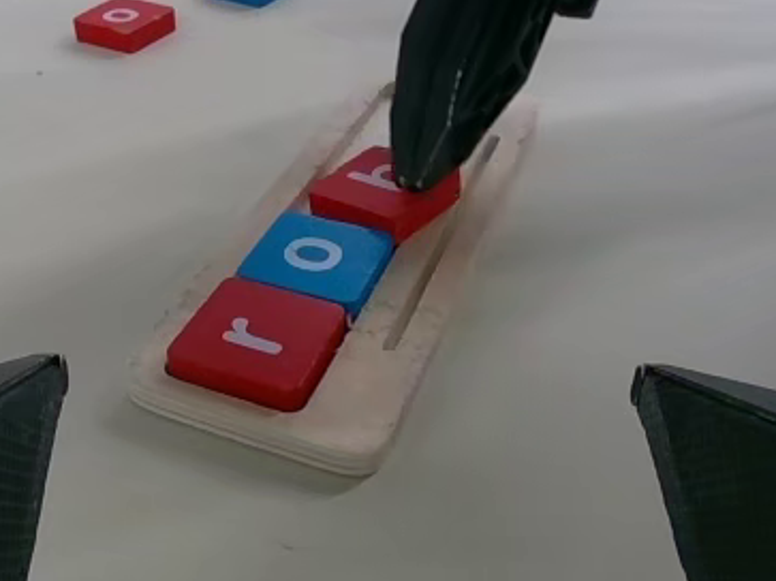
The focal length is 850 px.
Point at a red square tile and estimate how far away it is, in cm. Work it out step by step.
Pixel: (257, 344)
Endpoints: (189, 320), (328, 364)
Size in the image = sqrt((328 - 189)^2 + (364 - 320)^2) = 146 px
Actual size ≈ 3.5 cm
Distance = focal length * actual size / size in the image = 850 * 3.5 / 146 = 20.4 cm
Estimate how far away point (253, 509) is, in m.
0.17
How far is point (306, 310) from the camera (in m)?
0.20
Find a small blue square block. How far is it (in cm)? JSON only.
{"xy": [328, 259], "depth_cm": 21.5}
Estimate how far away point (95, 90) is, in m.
0.32
